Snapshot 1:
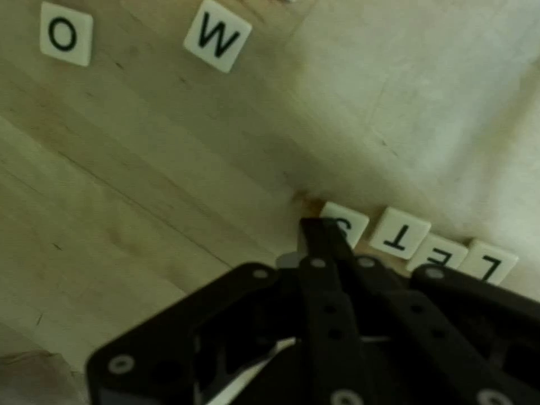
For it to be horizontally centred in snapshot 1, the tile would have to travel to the left.
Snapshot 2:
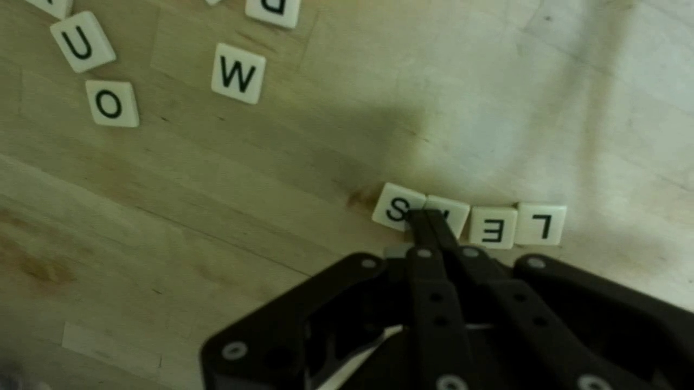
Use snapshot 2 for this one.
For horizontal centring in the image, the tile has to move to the left.
